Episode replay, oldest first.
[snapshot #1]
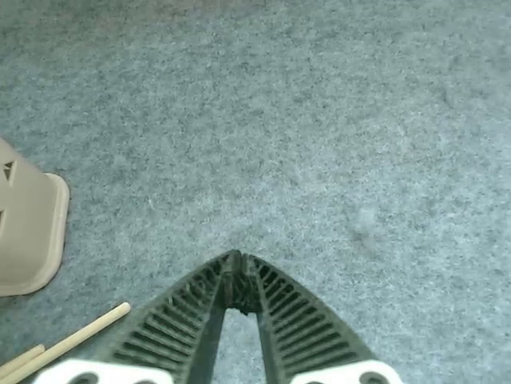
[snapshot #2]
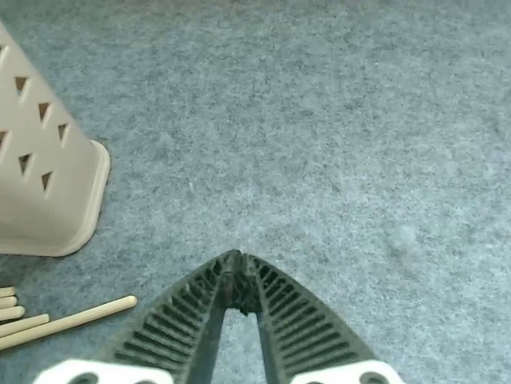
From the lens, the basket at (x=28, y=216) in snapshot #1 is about eighteen centimetres away.
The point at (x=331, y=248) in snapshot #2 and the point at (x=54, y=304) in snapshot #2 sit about fifteen centimetres from each other.
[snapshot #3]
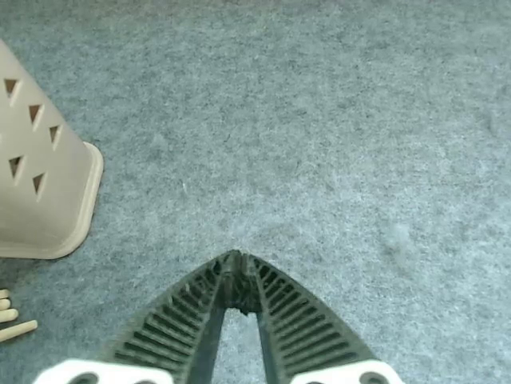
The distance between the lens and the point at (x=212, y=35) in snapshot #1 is twenty-seven centimetres.
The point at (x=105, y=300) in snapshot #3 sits eighteen centimetres from the camera.
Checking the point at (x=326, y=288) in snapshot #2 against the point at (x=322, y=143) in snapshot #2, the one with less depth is the point at (x=326, y=288) in snapshot #2.
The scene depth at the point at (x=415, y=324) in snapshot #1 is seventeen centimetres.
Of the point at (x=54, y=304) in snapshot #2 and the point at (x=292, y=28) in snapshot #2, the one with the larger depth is the point at (x=292, y=28) in snapshot #2.
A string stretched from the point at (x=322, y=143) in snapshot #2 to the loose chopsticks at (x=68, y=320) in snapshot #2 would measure seventeen centimetres.
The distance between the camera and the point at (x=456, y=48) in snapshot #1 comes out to twenty-five centimetres.
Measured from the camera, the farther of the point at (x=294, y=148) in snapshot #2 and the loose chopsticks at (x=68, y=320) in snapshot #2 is the point at (x=294, y=148) in snapshot #2.
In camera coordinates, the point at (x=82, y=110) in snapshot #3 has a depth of twenty-four centimetres.
